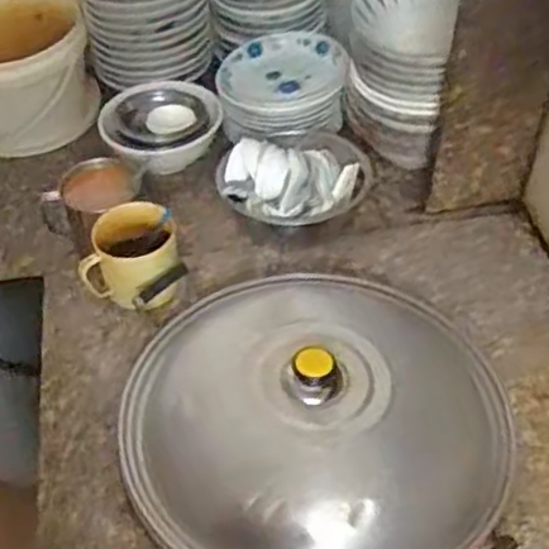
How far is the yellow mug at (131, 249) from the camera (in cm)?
95.6
